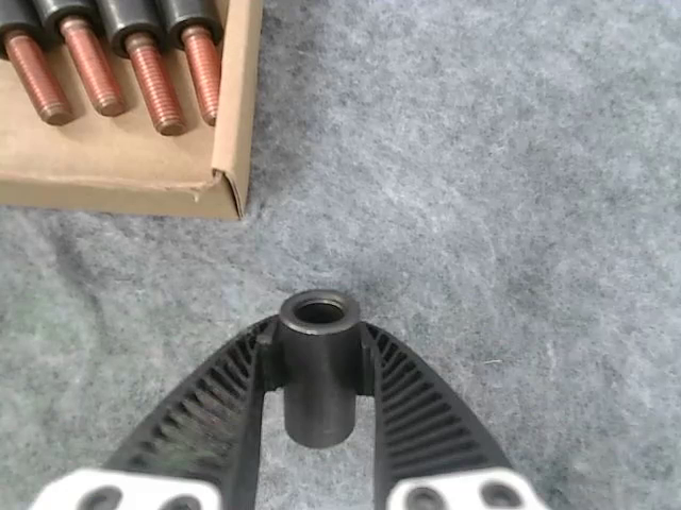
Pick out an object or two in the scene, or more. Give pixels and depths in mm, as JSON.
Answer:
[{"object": "black sleeve", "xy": [317, 371], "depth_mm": 115}]

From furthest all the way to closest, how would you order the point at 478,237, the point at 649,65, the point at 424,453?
the point at 649,65 > the point at 478,237 > the point at 424,453

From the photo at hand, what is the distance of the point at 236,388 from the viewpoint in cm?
10.1

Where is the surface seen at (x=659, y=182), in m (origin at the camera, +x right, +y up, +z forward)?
(0.112, 0.027, 0.176)

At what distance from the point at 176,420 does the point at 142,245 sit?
8.2cm

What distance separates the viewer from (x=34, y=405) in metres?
0.141

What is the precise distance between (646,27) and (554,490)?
0.596 ft

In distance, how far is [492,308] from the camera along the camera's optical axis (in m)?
0.157

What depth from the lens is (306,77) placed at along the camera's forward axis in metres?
0.179

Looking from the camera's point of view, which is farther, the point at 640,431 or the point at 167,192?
the point at 640,431

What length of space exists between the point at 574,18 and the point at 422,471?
191 mm

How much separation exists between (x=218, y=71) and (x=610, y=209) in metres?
0.145

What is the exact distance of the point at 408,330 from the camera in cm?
15.3

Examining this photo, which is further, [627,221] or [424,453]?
[627,221]

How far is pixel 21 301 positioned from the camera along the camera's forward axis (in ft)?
0.486

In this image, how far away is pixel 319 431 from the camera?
12.3 cm

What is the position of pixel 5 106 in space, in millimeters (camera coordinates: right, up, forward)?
(-119, 52, 165)

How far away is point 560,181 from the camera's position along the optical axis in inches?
6.84
